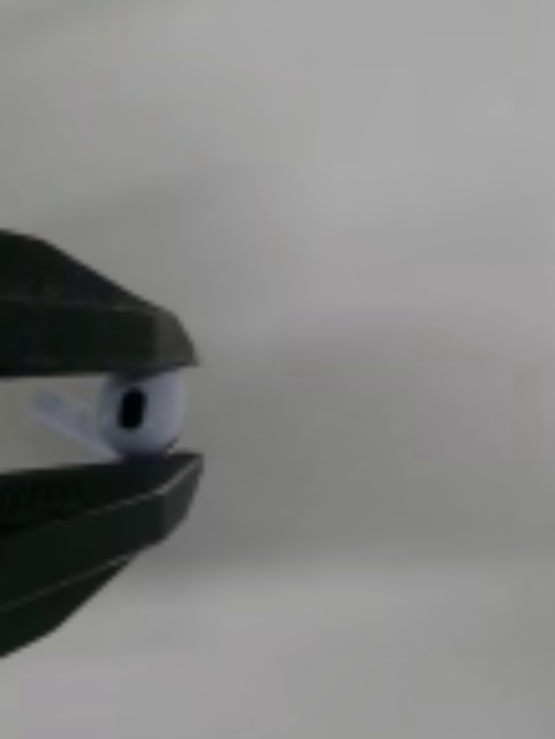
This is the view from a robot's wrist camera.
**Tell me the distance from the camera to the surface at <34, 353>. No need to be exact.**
6cm

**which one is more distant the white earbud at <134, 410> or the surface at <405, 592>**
the surface at <405, 592>

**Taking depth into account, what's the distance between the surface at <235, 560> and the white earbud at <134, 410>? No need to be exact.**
4cm

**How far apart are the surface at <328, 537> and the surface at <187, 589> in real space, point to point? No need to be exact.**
3cm

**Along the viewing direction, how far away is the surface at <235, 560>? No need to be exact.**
12cm

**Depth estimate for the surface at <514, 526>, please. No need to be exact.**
11cm

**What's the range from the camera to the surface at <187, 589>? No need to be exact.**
12cm

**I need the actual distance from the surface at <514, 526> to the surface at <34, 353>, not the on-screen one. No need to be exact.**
9cm

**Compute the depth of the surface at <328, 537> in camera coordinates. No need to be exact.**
12cm

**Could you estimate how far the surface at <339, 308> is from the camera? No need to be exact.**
12cm

